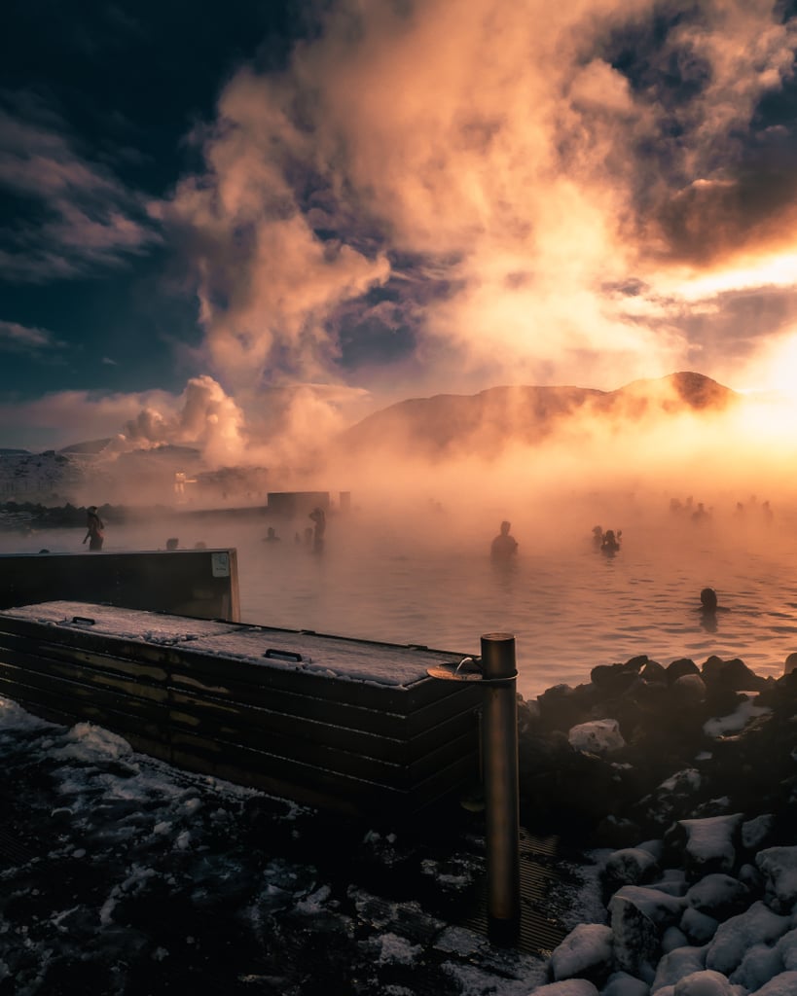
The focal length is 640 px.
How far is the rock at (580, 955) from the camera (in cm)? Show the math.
Edge pixels: (550, 956), (613, 956)
Real span ~ 29.2 cm
Span in pixels = 613 - 550 = 63 px
Depth = focal length * real span / span in pixels = 640 * 29.2 / 63 = 296.6 cm
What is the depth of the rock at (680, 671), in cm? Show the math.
Edge pixels: (665, 673), (697, 666)
Real span ~ 36.7 cm
Span in pixels = sqrt((697 - 665)**2 + (673 - 666)**2) = 33 px
Depth = focal length * real span / span in pixels = 640 * 36.7 / 33 = 711.8 cm
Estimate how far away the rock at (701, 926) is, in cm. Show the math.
Edge pixels: (680, 920), (713, 936)
Real span ~ 18.2 cm
Span in pixels = sqrt((713 - 680)**2 + (936 - 920)**2) = 37 px
Depth = focal length * real span / span in pixels = 640 * 18.2 / 37 = 314.8 cm
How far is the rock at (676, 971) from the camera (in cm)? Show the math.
Edge pixels: (652, 982), (705, 955)
Real span ~ 26.6 cm
Span in pixels = sqrt((705 - 652)**2 + (982 - 955)**2) = 59 px
Depth = focal length * real span / span in pixels = 640 * 26.6 / 59 = 288.5 cm
